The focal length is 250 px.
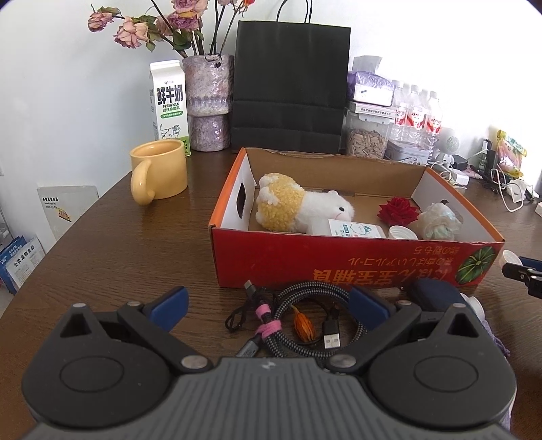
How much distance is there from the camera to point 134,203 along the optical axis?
0.377m

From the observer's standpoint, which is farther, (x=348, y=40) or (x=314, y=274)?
(x=348, y=40)

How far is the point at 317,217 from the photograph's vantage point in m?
0.285

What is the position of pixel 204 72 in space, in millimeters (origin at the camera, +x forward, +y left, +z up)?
(475, 143, 340)

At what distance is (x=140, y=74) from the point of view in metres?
0.569

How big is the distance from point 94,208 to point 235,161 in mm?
264

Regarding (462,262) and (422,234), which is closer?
(462,262)

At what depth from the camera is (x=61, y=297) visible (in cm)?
20.3

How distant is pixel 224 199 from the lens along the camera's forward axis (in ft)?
0.804

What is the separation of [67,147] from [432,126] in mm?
1218

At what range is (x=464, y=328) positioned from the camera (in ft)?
0.222

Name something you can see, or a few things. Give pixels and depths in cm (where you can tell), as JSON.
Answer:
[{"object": "braided USB cable", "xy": [305, 294]}, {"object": "dark wooden table", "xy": [101, 244], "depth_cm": 28.7}, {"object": "small white bottle", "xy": [356, 232]}, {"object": "white cap", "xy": [401, 233]}, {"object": "cardboard box", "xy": [352, 260], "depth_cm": 21.1}, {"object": "plush lamb", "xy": [298, 206], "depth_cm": 28.8}]

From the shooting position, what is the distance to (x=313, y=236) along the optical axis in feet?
0.644

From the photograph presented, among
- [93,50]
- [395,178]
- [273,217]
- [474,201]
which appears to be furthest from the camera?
[93,50]

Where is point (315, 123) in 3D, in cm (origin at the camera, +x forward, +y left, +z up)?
(53.8, -10.4, 23.5)

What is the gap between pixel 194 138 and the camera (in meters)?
0.587

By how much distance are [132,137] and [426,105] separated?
885 millimetres

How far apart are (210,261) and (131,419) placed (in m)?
0.243
